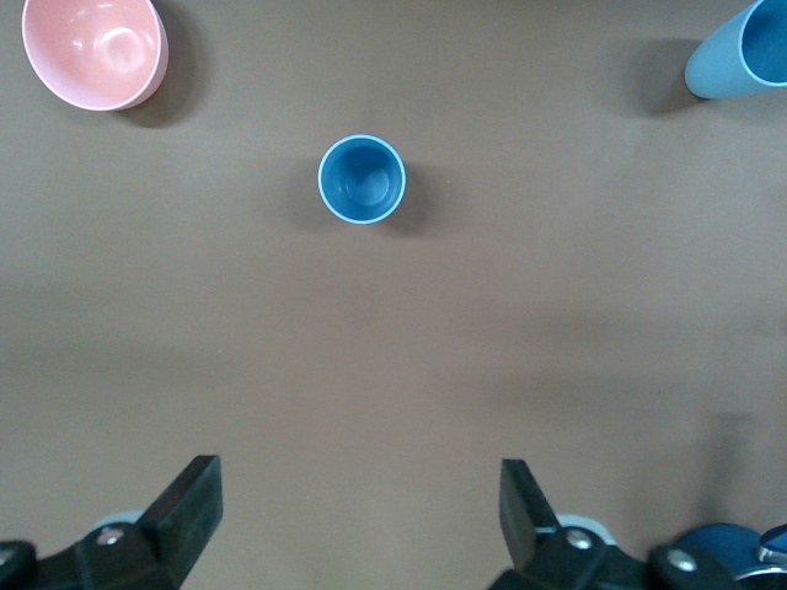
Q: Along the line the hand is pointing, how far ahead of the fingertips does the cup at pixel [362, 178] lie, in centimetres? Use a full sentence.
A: The remaining forward travel before the fingers are even with the cup at pixel [362, 178] is 38.5 cm.
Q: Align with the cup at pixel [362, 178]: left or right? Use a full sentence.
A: Horizontally, the cup at pixel [362, 178] is offset from the gripper to the left.
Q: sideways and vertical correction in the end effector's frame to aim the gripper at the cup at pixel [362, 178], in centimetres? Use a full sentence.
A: To center the cup at pixel [362, 178] on the tool axis, the gripper moves 2.4 cm to the left and 14.8 cm up.
